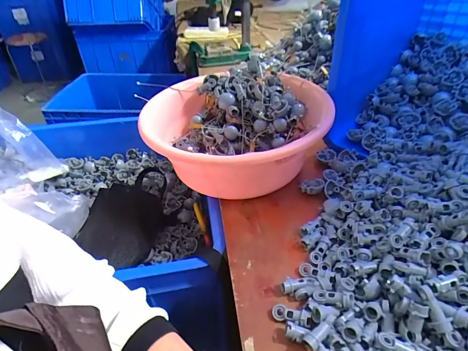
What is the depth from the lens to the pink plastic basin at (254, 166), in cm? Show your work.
Edge pixels: (137, 125), (334, 120)
True size parallel to the image plane ≈ 36.6 cm
Size in the image = sqrt((334 - 137)^2 + (125 - 120)^2) = 197 px
Focal length ≈ 320 px
Distance = focal length * true size / size in the image = 320 * 36.6 / 197 = 59.5 cm
